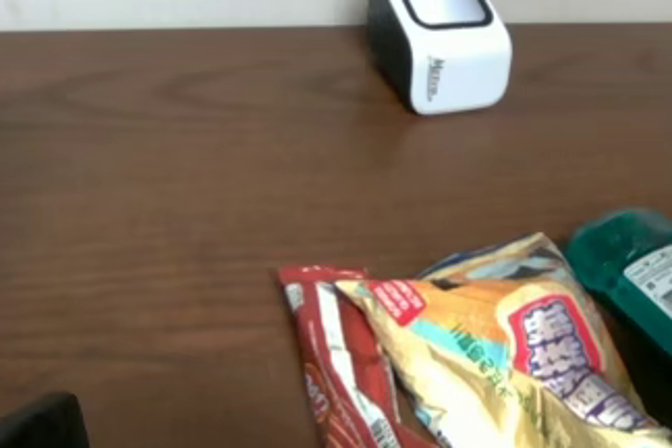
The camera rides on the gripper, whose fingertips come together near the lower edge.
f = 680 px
the cream snack bag at x=567, y=440 offset from gripper (L/R) (centimetres; use signs: + is left): -7
the teal Listerine bottle at x=670, y=295 camera depth (centimetres): 36
the teal Listerine bottle at x=670, y=295 offset from gripper (L/R) (centimetres; count left as positive): -14
side shift to align with the red packet at x=355, y=430 (centimetres; count left as positive): 2
the white scanner at x=440, y=28 lateral offset from the fingertips (centimetres; positive means left): -3
the cream snack bag at x=567, y=440 vertical offset from gripper line, tool frame (centimetres; count down as positive): 14
